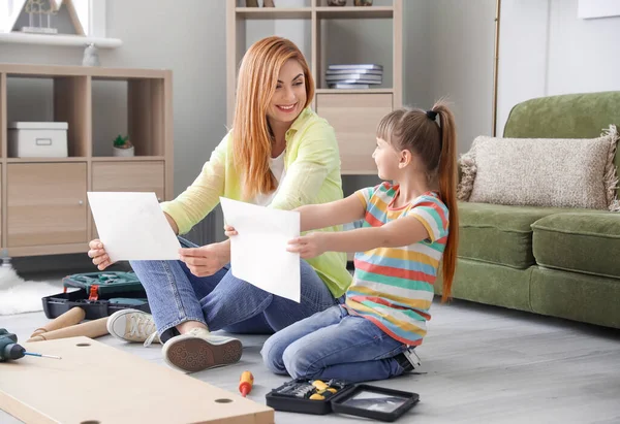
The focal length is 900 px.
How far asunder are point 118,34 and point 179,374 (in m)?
2.81

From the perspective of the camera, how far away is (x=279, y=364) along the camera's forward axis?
2.14 metres

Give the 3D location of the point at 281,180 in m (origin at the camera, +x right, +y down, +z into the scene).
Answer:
(-0.08, -0.08, 2.38)

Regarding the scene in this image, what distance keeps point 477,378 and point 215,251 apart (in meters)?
0.69

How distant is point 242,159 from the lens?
2354 mm

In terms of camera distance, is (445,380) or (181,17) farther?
(181,17)

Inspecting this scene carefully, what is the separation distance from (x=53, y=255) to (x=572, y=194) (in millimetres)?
2393

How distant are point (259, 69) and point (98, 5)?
225 centimetres

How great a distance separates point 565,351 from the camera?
8.09 feet

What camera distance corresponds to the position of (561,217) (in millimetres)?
2744

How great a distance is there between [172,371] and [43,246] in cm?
201

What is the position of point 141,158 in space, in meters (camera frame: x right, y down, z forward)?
(-0.73, -0.23, 3.90)

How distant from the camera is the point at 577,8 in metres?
3.69

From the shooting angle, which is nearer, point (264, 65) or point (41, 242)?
point (264, 65)

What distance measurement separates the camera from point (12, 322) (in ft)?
9.26

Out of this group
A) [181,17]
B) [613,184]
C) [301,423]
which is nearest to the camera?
[301,423]

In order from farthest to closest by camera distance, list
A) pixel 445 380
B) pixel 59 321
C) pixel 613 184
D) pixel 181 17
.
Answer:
pixel 181 17 > pixel 613 184 > pixel 59 321 > pixel 445 380

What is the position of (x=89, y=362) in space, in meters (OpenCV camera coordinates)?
(-0.47, 0.32, 1.94)

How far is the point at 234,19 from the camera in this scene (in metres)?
3.99

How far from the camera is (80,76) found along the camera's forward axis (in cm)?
385

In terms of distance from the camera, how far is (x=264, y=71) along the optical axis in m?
2.26

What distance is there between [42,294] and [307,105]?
1469mm

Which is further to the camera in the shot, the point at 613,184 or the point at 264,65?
the point at 613,184
